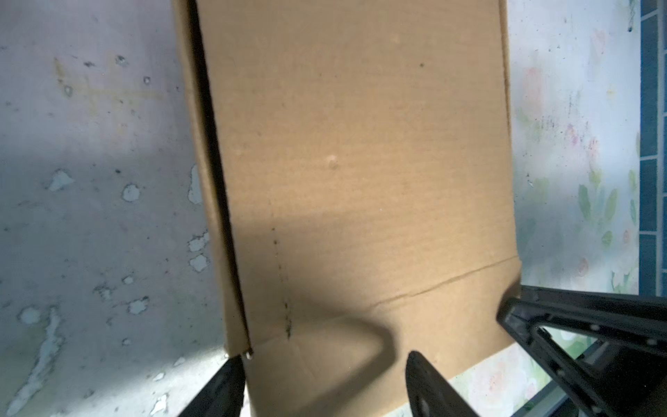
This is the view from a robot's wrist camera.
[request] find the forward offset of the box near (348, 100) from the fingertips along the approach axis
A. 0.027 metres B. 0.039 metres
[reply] B.
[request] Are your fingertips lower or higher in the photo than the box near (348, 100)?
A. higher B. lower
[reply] B.
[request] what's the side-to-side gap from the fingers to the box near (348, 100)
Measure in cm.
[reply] 1.0 centimetres right.
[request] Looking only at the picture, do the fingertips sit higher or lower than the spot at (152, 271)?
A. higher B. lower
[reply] B.
